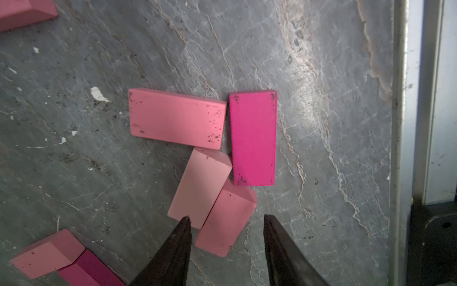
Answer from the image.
Set the gripper width for the magenta block located at [252, 139]: how wide is it (centimetres)? Just the number. 2.8
How far back from the lens is the mid-pink block located at [222, 230] (centimetres)? Just the number. 13.0
The length of the magenta block located at [252, 139] is what (centimetres)? Just the number. 6.0
Could you work out the distance between the magenta block located at [252, 139] and the pale pink block located at [200, 188] (centimetres)? Just the number. 5.3
Report the point-to-point distance between the slate tabletop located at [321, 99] and the mid-pink block located at [222, 230]. [centimetres] Just the number. 11.8
